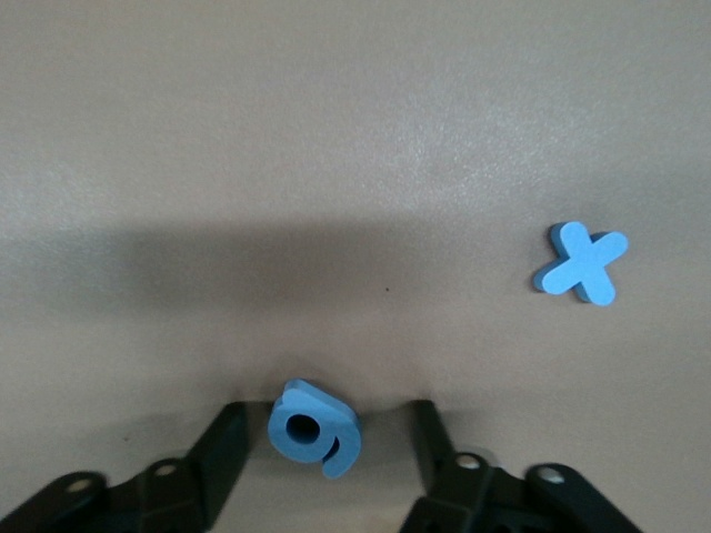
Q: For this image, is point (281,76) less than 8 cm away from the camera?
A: no
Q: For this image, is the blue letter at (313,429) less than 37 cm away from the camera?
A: yes
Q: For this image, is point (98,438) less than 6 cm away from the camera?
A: no
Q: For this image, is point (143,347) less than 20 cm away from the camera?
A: yes
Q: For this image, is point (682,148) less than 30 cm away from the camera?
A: yes
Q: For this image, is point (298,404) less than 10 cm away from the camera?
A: no
